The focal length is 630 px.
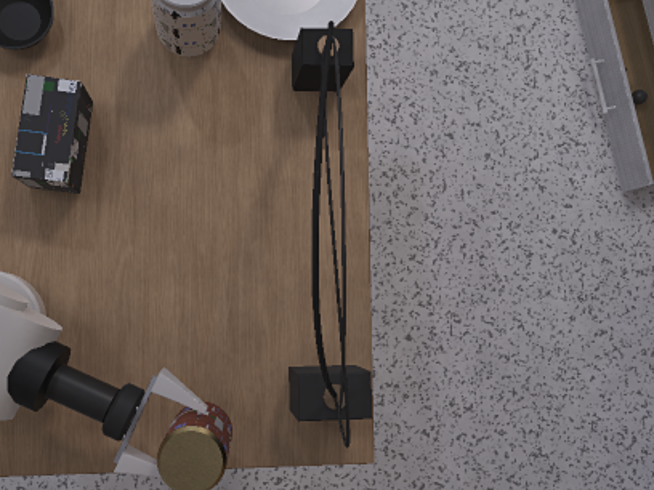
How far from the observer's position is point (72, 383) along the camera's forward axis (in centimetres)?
67.7

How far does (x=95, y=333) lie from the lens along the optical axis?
0.80m

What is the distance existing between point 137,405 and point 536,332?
1228 millimetres

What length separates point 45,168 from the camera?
0.74 metres

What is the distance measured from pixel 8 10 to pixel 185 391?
562 mm

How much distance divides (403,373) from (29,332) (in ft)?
3.55

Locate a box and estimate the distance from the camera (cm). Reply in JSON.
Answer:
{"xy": [53, 135], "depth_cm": 74.2}

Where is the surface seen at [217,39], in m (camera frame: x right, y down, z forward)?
(-0.152, -0.284, 0.864)

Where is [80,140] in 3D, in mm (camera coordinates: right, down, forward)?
(-314, -134, 786)

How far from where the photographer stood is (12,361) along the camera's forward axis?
649 millimetres

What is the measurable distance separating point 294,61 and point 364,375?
0.43m

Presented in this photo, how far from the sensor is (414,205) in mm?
1630

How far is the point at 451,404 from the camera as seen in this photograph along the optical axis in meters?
1.60

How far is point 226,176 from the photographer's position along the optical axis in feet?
2.81

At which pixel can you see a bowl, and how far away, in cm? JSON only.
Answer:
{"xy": [13, 12], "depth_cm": 81.9}

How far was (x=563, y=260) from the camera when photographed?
1.69 m
